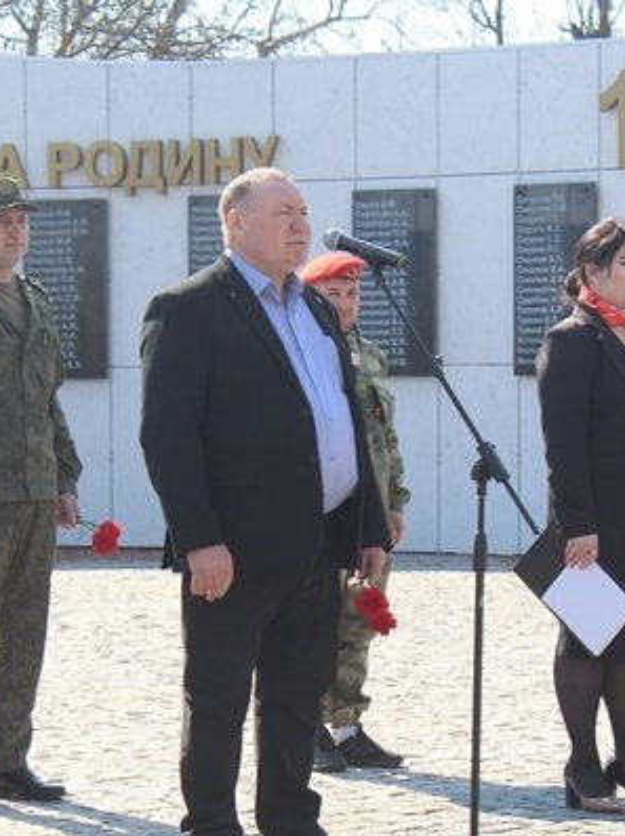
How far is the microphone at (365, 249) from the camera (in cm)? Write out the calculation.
Edge pixels: (324, 236), (405, 266)
True span parallel to the image plane ≈ 23.8 cm
Apparent span = √((405 - 324)² + (266 - 236)²) = 86 px
Focal length ≈ 2840 px
Distance = focal length × true span / apparent span = 2840 × 23.8 / 86 = 786.0 cm
